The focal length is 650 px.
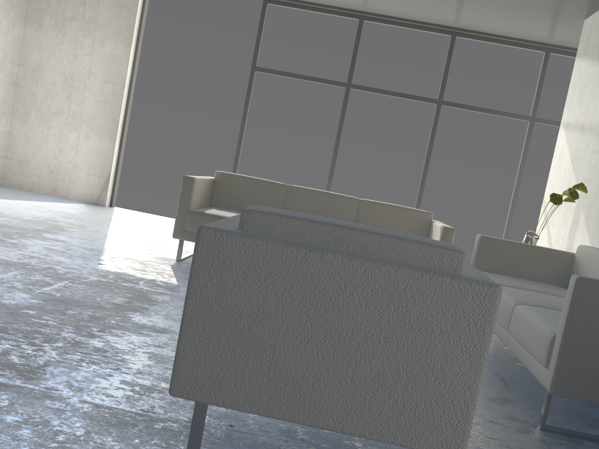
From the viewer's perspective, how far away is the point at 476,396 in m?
1.54

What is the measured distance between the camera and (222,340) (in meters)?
1.59

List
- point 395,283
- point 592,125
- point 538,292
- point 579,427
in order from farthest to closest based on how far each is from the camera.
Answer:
point 592,125 > point 538,292 > point 579,427 > point 395,283

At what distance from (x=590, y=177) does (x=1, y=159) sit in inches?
228

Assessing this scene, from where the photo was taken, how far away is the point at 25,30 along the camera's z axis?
6869 mm

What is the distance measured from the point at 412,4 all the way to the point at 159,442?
5314 mm

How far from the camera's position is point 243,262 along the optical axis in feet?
5.15

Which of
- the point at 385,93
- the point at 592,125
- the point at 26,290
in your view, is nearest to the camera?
the point at 26,290

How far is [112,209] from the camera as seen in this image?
679 cm

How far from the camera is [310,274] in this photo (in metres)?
1.56

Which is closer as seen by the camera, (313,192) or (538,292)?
(538,292)

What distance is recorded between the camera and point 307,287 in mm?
1559

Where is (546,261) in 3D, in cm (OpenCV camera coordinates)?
(155, 23, 404)

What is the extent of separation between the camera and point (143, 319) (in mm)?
2834

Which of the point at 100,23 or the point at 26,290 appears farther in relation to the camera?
the point at 100,23

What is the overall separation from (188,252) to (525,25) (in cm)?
379

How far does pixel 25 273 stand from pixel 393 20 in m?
4.77

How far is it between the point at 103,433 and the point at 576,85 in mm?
4997

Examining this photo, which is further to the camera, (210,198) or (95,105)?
(95,105)

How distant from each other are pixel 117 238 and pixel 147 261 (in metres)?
0.84

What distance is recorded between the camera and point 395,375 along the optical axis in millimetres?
1556

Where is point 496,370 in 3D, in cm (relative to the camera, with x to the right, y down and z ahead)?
(96, 71, 313)

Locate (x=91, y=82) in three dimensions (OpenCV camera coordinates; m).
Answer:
(-2.20, -1.50, 6.85)
